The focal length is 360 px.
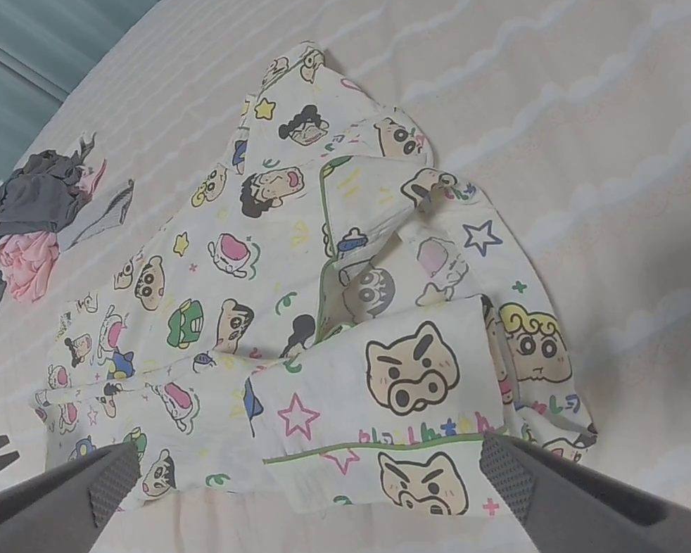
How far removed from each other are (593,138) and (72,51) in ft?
5.76

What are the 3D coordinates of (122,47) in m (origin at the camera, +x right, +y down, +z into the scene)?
(-0.668, -0.705, 0.861)

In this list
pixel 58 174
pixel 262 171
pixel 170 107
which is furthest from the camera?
pixel 58 174

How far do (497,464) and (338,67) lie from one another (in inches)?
14.73

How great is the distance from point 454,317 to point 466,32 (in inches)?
10.40

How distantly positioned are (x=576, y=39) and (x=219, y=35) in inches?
21.41

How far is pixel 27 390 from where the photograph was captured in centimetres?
46.1

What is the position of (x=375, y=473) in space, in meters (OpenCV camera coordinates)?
(0.018, 0.108, 0.187)

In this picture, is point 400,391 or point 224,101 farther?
point 224,101

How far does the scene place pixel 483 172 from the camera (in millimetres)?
245

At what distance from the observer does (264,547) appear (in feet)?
0.73

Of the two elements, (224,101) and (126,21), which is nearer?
(224,101)

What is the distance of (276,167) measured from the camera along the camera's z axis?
0.31 m

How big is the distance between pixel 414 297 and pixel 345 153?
126 mm

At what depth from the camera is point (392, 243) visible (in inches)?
9.93

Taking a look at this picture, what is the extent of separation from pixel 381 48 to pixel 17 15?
1.59 meters

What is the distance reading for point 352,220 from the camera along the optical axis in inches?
8.55

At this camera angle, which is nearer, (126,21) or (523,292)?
(523,292)

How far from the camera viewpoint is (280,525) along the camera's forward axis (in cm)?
22.5

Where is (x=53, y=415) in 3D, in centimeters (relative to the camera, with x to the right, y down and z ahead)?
(-36.8, 18.4, 35.9)

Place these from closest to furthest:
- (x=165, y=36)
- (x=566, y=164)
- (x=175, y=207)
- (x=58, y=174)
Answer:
(x=566, y=164) → (x=175, y=207) → (x=58, y=174) → (x=165, y=36)

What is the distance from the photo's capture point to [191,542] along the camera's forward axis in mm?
247

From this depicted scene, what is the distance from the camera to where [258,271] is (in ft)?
1.00
